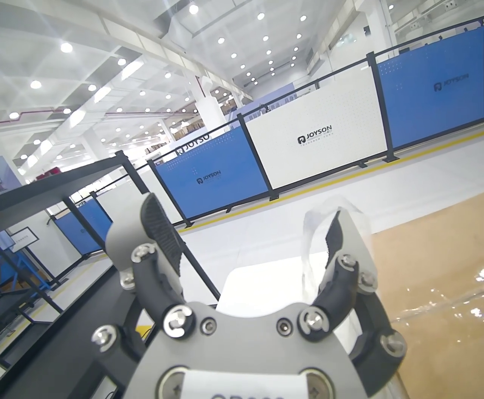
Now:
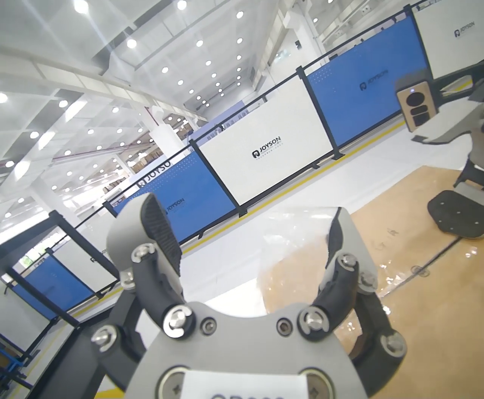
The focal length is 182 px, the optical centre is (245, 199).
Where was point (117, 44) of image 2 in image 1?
[180, 8]
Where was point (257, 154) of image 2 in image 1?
[302, 140]
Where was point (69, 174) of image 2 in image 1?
[117, 130]
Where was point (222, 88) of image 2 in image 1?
[274, 67]
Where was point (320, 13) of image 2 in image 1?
[397, 0]
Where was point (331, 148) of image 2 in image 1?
[385, 148]
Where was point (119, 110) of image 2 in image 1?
[171, 76]
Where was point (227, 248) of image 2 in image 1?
[253, 228]
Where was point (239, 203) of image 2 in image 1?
[273, 187]
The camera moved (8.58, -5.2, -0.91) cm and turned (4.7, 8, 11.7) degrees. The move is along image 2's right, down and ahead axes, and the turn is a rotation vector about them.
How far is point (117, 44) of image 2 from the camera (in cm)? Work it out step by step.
Same point in image 1: (180, 8)
Lens distortion: too large to triangulate
Depth by eye: about 373.6 cm
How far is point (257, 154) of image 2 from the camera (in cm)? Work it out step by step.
Same point in image 1: (302, 140)
Lens distortion: small
Without the rotation = (302, 140) rotated by (-4.7, -8, -11.7) degrees = (263, 150)
Shift in x = 263 - 257 = 6 px, too small to triangulate
Depth by eye: about 235.6 cm
